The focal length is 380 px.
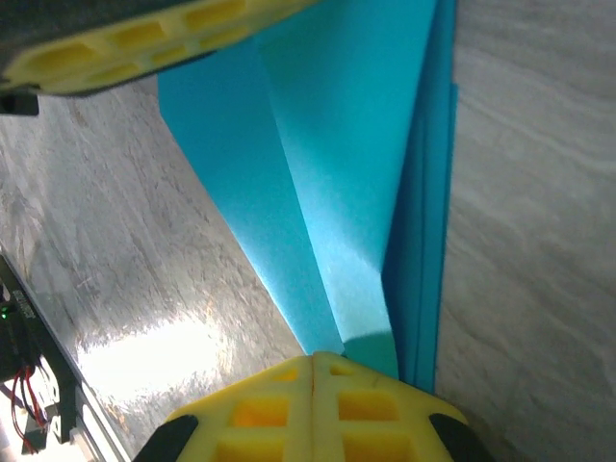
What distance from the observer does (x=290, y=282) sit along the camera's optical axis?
0.098 meters

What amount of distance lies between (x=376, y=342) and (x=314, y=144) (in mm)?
45

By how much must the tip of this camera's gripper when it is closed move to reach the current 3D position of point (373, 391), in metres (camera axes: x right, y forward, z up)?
(0.011, -0.021, 0.005)

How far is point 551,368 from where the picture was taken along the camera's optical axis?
6.1 centimetres

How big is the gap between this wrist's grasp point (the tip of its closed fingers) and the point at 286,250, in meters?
0.031

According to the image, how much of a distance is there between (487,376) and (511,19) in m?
0.060

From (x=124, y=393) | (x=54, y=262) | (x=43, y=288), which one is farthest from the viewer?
(x=43, y=288)

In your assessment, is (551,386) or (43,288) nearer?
(551,386)

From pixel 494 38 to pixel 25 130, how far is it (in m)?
0.285

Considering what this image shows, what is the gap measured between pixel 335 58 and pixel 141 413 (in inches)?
7.49

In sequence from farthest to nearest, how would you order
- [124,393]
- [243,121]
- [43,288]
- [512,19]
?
[43,288]
[124,393]
[243,121]
[512,19]

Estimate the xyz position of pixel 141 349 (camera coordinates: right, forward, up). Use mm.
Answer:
(-78, 172, -55)

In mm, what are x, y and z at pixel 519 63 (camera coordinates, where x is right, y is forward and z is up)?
(32, 57, 26)

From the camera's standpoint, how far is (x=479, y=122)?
2.45 inches

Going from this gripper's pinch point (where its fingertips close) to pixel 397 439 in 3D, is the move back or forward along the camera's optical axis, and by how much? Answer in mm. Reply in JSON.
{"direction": "back", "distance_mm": 35}

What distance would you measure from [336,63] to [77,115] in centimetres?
15.9

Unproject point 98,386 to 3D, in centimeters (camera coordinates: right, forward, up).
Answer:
(-12.8, 22.6, -9.4)

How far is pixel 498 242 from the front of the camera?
0.207ft

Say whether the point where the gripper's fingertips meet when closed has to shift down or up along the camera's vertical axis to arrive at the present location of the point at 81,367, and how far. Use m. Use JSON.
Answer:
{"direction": "down", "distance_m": 0.054}

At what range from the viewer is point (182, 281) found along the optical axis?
13.7 centimetres

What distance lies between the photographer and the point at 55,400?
0.896ft

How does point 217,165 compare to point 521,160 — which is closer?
point 521,160

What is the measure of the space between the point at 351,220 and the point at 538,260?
35 mm

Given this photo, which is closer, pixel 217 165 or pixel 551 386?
pixel 551 386

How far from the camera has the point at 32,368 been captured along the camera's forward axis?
30.6cm

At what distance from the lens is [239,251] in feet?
0.365

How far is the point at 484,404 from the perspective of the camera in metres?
0.069
